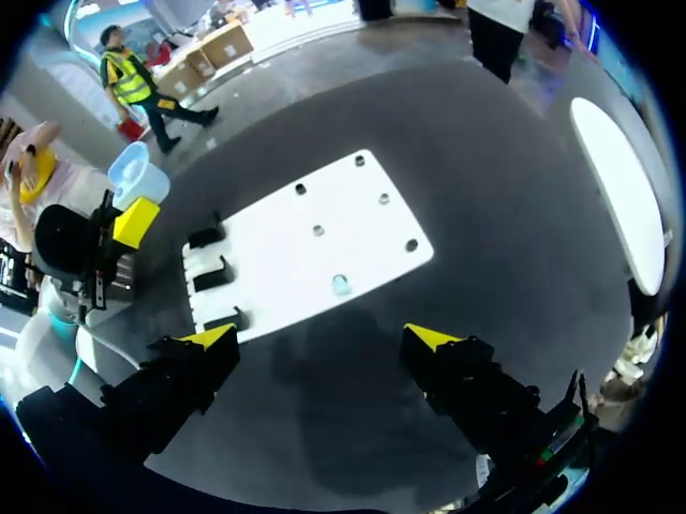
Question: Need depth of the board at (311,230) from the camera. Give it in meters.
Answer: ~0.253 m

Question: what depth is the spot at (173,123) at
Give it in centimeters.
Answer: ~199.1 cm

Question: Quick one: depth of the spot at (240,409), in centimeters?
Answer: ~20.9 cm

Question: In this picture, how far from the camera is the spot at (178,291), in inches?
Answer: ~10.9 in

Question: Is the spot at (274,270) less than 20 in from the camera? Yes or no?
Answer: yes

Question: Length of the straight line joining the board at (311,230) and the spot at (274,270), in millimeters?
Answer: ~60 mm

